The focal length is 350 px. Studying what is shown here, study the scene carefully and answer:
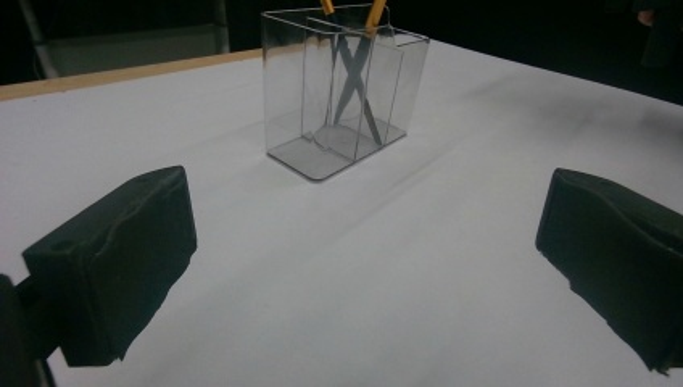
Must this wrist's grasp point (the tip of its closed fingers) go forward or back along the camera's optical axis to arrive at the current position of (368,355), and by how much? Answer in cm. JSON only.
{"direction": "forward", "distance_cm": 4.5}

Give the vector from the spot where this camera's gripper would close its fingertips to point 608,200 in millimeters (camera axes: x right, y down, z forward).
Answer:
(41, 6, -48)

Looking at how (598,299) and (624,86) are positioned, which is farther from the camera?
(624,86)

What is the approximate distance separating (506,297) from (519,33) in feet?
2.315

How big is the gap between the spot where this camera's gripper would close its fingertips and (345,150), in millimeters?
156

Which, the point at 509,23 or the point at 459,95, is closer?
the point at 459,95

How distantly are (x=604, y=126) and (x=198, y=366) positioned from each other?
1.536ft

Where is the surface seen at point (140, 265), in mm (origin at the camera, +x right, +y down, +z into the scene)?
(-39, 14, 67)

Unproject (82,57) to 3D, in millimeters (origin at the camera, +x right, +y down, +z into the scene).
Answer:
(-1018, -537, 1363)

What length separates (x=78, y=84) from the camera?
0.392 metres

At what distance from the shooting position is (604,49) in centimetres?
61.8

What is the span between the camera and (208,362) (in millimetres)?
143

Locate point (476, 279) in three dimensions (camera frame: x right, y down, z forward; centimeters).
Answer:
(7.5, 4.8, 19.4)

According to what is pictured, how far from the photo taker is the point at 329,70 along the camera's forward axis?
21.7 centimetres

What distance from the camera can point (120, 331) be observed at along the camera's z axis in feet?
0.199

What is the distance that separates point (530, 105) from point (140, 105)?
1.436ft

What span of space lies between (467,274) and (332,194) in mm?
102

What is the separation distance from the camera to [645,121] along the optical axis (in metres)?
0.424

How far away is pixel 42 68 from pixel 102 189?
1520 mm

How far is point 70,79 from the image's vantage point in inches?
15.82

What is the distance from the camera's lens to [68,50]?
1328 mm

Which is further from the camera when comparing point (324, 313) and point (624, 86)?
point (624, 86)

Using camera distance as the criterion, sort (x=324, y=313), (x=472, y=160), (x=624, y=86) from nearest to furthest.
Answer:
(x=324, y=313) → (x=472, y=160) → (x=624, y=86)

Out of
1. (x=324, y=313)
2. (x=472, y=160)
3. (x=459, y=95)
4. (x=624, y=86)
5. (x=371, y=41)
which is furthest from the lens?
(x=624, y=86)

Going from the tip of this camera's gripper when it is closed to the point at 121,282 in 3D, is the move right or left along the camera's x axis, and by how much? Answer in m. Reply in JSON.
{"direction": "left", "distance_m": 0.044}

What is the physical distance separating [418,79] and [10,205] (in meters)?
0.291

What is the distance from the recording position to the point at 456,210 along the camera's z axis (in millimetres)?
244
